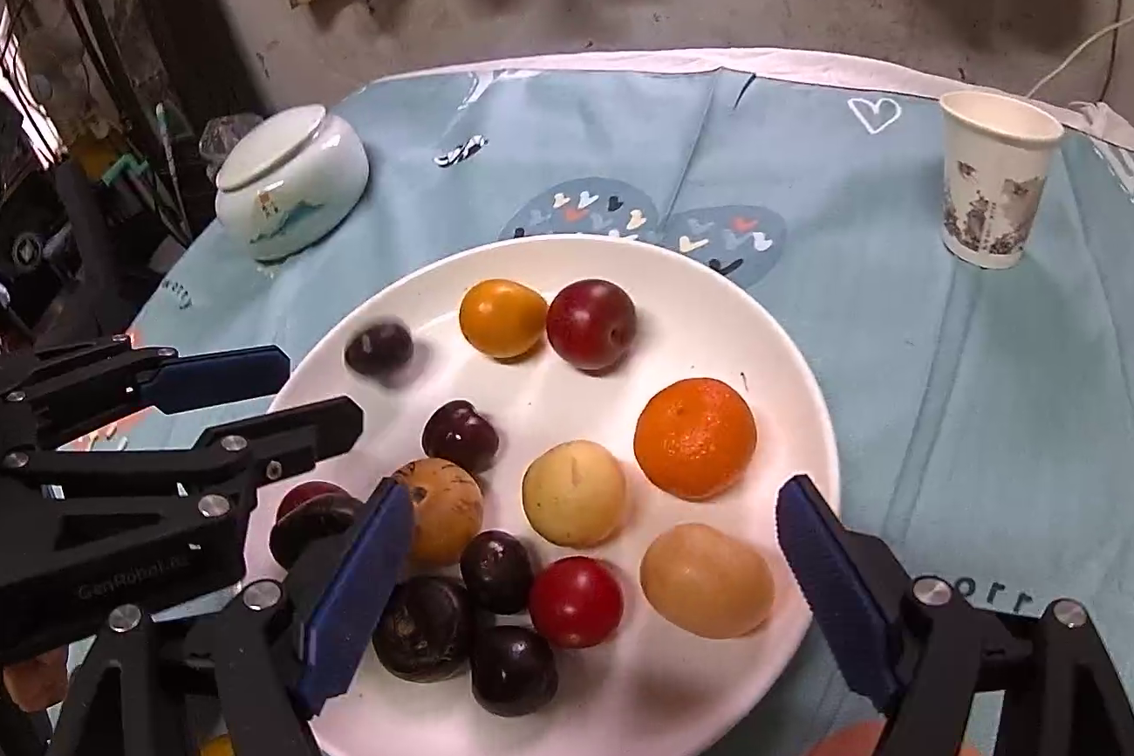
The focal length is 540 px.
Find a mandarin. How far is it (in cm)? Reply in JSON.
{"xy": [695, 440], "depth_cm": 17.4}
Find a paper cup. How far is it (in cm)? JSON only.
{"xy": [994, 178], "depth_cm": 19.8}
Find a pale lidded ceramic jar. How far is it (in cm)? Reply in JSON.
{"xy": [292, 195], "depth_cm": 33.0}
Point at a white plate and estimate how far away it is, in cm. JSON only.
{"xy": [693, 689], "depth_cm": 14.0}
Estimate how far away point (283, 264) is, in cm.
35.6
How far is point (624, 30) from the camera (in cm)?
86.5
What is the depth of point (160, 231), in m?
1.90
